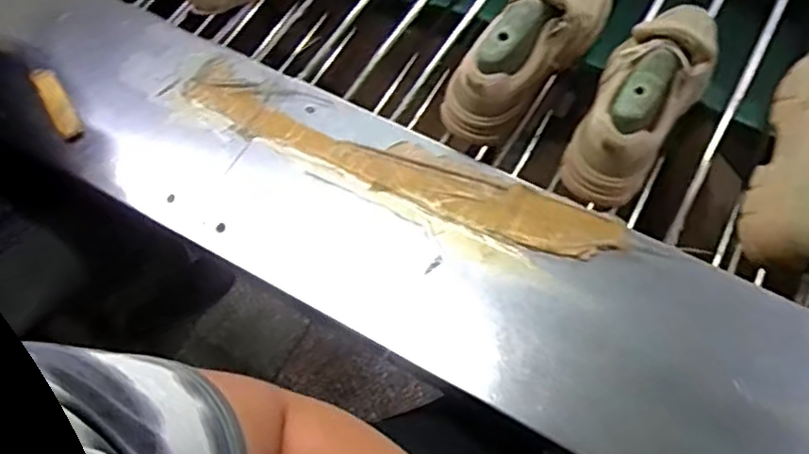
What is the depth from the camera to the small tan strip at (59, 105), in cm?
79.6
